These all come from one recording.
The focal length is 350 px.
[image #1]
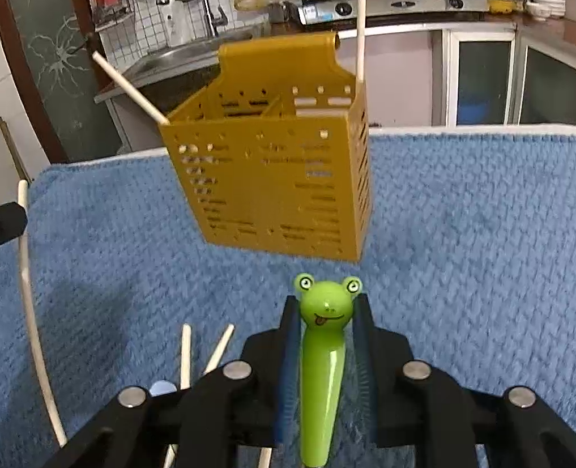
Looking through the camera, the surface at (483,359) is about 199 mm away.
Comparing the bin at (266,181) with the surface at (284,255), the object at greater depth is the surface at (284,255).
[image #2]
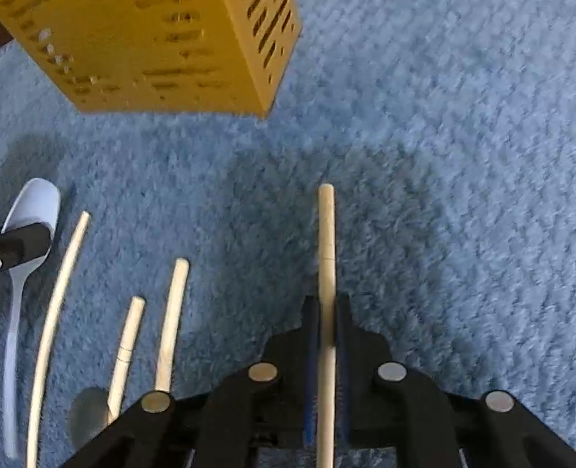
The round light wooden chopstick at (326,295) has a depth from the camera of 126 mm.
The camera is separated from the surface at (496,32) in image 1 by 934 mm.
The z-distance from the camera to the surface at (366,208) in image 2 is 144 mm.
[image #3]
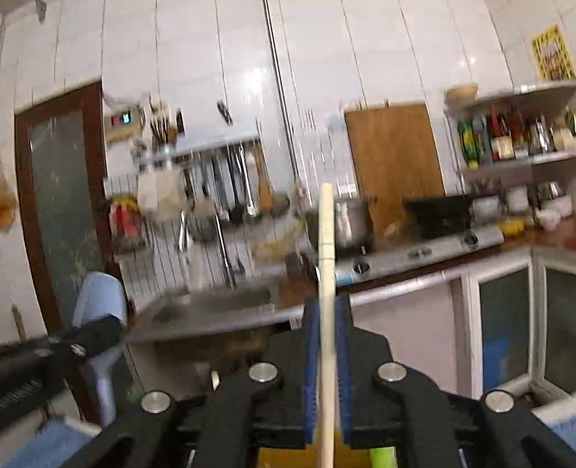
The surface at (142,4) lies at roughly 1499 mm from the camera.
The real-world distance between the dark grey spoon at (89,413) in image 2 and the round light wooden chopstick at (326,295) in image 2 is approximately 128 mm.
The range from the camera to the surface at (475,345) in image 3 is 1092 mm.
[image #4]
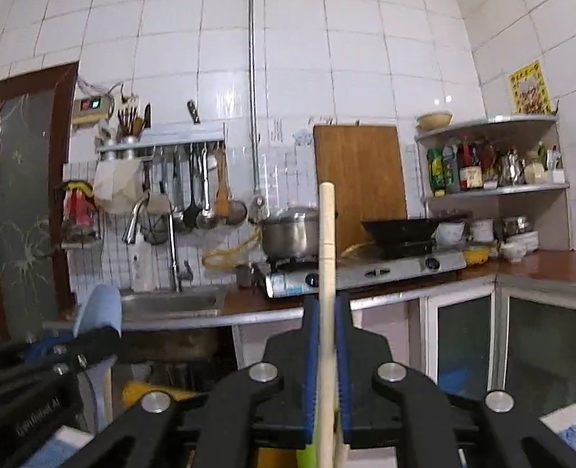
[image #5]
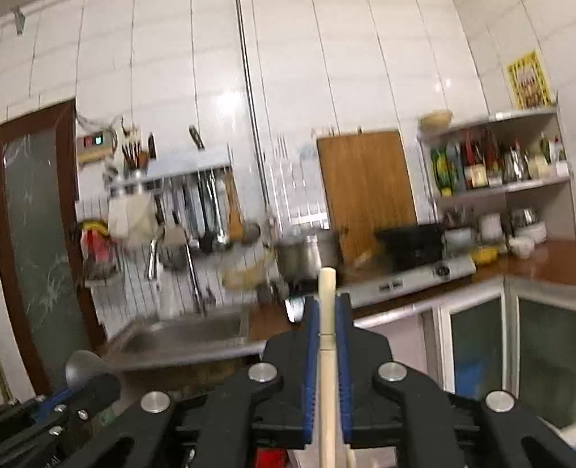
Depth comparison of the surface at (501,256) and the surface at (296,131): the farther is the surface at (296,131).
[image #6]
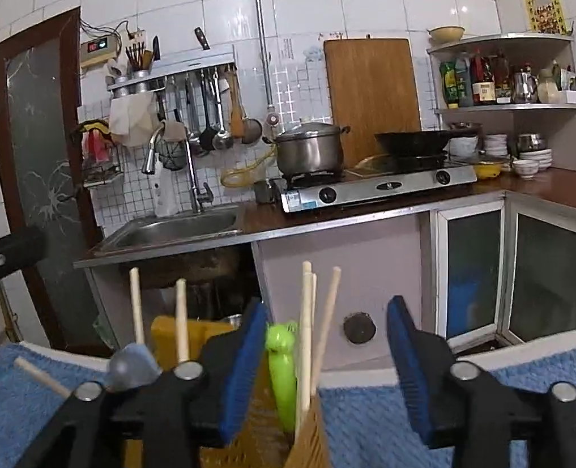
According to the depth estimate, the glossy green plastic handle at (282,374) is 200 mm from the camera.
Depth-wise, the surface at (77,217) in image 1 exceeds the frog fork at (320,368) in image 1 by 312 mm.
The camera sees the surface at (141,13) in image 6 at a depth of 1324 mm.
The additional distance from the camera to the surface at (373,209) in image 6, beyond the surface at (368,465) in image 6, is 810 mm.
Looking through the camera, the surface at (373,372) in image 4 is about 77 mm away.
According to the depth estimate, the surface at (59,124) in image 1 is 1625 mm from the camera.
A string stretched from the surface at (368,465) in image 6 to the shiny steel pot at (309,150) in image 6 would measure 1043 mm.
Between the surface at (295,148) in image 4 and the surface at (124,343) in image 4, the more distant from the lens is the surface at (295,148) in image 4.
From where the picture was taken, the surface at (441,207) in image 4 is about 1655 mm away.
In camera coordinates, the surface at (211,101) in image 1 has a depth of 305 mm.
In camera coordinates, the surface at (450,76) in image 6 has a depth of 1461 mm.
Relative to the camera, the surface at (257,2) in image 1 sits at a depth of 1284 mm.
